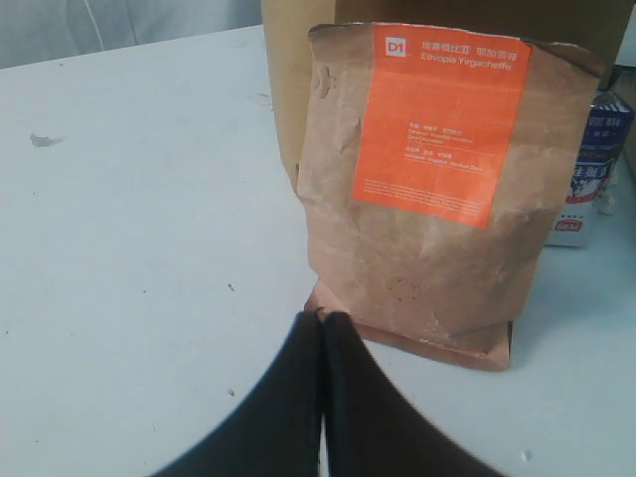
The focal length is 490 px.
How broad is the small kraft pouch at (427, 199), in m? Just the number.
0.118

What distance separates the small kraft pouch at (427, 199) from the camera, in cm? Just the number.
22.5

